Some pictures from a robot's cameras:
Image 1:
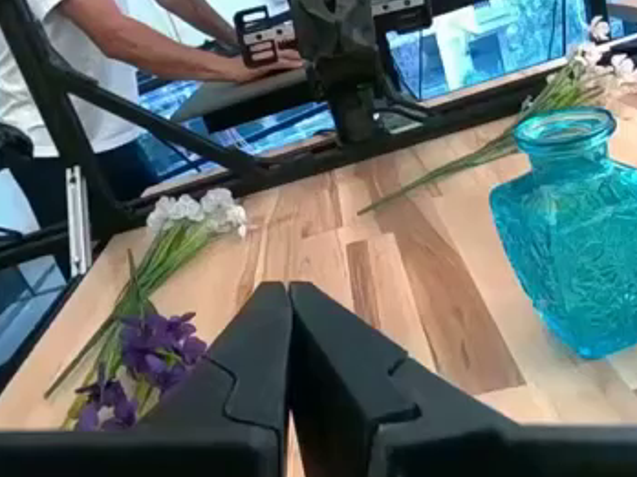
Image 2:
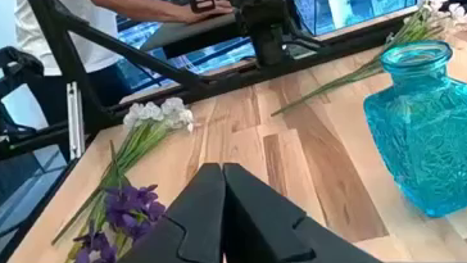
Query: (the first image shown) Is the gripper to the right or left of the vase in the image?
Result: left
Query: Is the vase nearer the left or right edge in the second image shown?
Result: right
